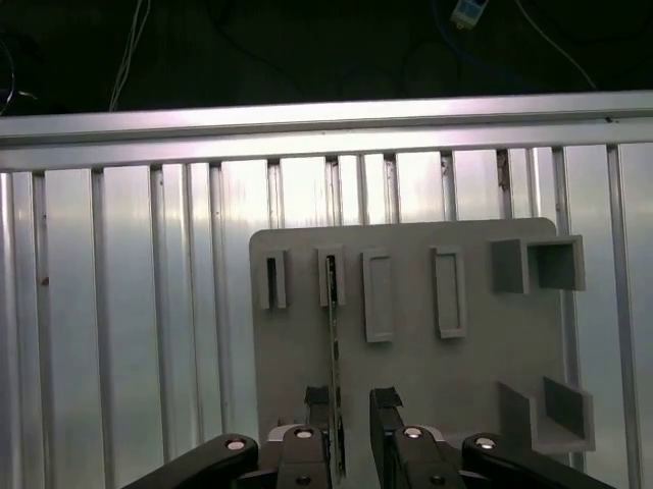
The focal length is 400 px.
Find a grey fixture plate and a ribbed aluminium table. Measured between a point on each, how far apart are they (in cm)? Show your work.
Grey fixture plate: at (460, 408), depth ~ 26.7 cm
Ribbed aluminium table: at (122, 336), depth ~ 26.9 cm
Difference across the image ~ 23.1 cm
Depth difference = 26.9 - 26.7 = 0.2 cm
Distance = sqrt(difference across the image**2 + depth difference**2) = sqrt(23.1**2 + 0.2**2) = 23.1 cm
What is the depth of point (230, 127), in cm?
27.6
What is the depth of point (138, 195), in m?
0.27
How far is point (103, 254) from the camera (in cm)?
27.2
